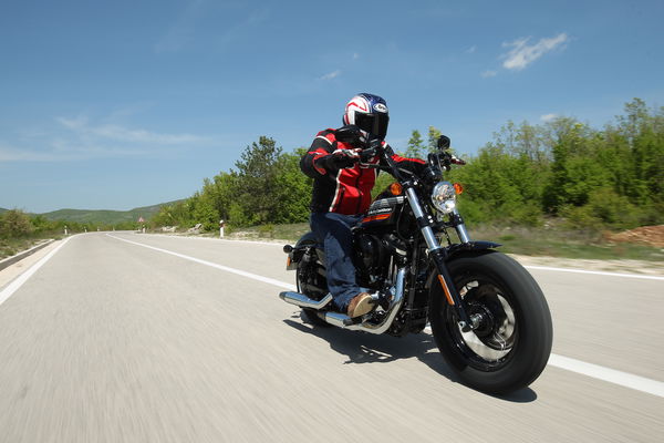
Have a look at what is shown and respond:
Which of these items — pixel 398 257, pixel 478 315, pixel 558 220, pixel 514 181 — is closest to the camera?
pixel 478 315

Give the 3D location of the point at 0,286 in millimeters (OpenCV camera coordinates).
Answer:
(-5925, 1157, 7867)

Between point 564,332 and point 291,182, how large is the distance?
5152cm

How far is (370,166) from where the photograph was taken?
9.74 feet

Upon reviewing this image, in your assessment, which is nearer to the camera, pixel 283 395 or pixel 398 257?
pixel 283 395

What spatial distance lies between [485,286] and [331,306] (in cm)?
139

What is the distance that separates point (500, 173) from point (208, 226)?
114ft

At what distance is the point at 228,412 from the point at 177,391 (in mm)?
485

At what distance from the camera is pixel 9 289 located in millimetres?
7277

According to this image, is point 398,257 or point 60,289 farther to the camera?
point 60,289

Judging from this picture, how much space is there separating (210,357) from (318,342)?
84 centimetres

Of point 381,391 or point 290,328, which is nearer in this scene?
point 381,391

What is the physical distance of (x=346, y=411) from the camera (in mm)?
2217

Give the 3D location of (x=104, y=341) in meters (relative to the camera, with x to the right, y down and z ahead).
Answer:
(-1.94, 1.02, 3.75)

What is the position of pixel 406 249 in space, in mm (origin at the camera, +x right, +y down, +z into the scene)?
(481, 182, 2834)

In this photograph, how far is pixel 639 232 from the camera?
36.1 feet

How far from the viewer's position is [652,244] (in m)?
9.74

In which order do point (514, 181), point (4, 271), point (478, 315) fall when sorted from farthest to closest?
point (514, 181)
point (4, 271)
point (478, 315)

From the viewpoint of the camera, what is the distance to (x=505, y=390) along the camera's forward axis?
2.24 m

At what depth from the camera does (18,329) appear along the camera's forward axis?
4.34m

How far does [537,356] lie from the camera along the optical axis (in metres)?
2.10

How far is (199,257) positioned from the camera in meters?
11.2

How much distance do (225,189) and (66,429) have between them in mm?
52648
